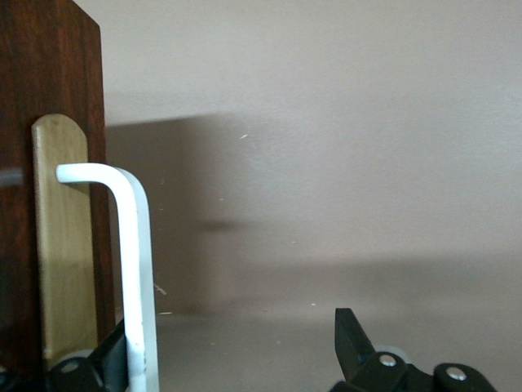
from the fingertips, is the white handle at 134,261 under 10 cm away yes
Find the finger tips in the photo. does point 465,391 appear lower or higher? lower
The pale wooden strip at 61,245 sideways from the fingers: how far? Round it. left by 7 cm
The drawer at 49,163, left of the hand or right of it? left
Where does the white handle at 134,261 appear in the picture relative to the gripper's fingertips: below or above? above
